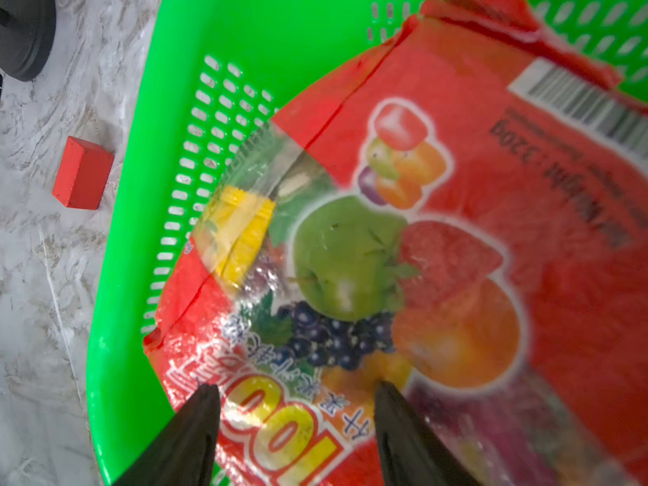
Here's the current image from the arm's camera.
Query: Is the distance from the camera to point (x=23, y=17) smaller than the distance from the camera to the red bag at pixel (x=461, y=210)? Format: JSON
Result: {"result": false}
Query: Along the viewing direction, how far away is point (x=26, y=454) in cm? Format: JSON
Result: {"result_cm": 30.4}
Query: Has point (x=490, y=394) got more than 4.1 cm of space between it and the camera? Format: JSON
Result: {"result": true}
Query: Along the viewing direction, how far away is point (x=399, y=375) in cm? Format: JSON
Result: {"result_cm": 9.4}
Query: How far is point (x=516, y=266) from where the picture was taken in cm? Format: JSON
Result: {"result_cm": 9.0}
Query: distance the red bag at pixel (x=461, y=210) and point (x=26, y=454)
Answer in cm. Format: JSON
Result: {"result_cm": 53.2}
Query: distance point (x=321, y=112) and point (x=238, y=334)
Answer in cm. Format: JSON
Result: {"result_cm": 8.1}
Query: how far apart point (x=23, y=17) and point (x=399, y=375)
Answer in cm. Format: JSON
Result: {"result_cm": 50.7}
